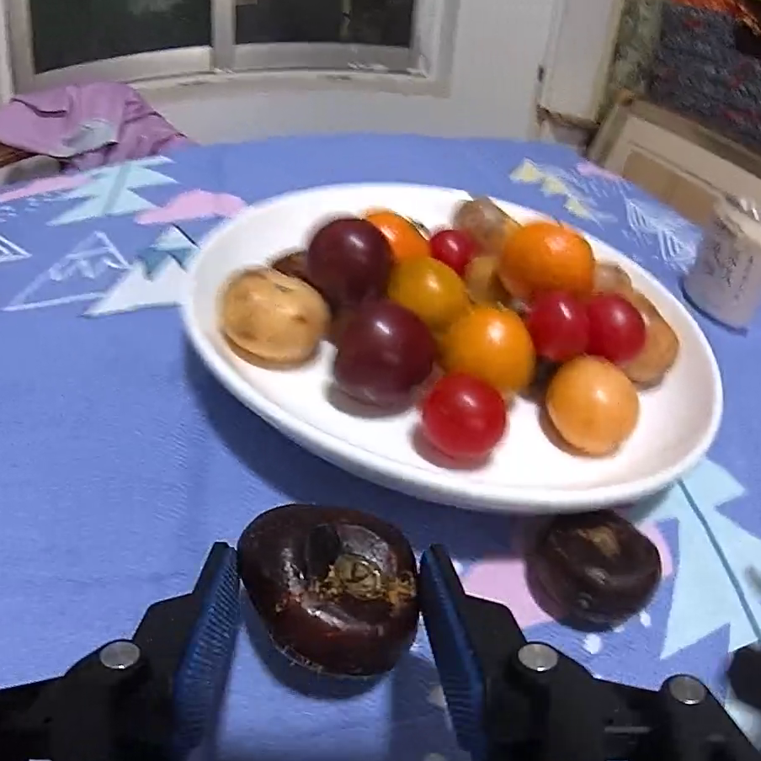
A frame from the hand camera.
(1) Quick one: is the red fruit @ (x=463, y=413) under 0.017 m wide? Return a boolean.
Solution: False
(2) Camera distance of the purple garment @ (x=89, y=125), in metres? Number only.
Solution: 0.77
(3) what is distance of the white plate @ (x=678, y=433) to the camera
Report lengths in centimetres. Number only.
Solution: 18
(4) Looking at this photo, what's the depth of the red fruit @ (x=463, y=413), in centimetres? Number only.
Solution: 16
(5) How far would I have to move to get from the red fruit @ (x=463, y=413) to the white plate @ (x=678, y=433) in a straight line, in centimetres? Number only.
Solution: 10
